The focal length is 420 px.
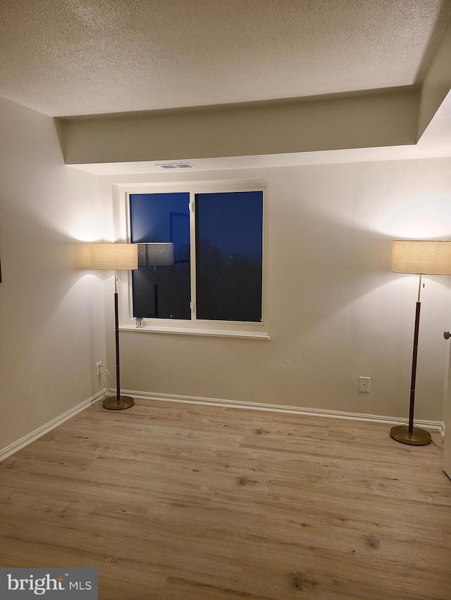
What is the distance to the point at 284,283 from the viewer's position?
12.3ft

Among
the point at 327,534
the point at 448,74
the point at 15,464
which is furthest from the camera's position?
the point at 15,464

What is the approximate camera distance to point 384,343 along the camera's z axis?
11.7 feet

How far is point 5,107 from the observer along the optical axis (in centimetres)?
290

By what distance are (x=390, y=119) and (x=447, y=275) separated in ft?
4.13

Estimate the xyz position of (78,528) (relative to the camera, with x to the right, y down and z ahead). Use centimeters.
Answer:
(-79, 122, 226)

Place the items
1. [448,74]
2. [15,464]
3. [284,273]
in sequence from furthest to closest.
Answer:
[284,273], [15,464], [448,74]

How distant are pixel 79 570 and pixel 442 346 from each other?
2967 millimetres

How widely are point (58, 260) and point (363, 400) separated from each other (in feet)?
9.36

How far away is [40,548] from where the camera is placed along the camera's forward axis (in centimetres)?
210

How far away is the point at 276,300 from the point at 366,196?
3.78 feet

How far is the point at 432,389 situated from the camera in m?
3.47

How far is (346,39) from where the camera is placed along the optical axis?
2.08m

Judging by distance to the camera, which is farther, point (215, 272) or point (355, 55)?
point (215, 272)

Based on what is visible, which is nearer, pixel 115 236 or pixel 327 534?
pixel 327 534

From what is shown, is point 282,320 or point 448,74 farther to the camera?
point 282,320

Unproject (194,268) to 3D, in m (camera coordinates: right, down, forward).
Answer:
(-0.30, -0.31, 4.08)

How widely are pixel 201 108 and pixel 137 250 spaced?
135 centimetres

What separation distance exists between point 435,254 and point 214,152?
5.87ft

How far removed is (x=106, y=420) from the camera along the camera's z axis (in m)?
3.67

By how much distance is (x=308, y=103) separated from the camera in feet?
9.87

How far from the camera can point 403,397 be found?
3559 millimetres

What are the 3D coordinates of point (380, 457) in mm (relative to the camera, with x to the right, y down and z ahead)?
(1112, 1135, 3035)
